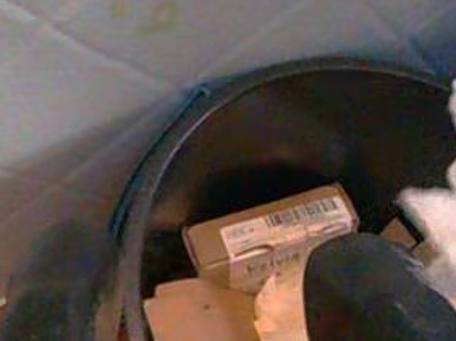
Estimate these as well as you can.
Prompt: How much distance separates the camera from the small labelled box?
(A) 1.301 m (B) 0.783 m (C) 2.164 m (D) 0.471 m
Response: (D)

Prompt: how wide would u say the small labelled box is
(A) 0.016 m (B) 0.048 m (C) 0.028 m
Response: (B)

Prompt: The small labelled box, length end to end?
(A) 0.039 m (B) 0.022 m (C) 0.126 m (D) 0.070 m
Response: (C)

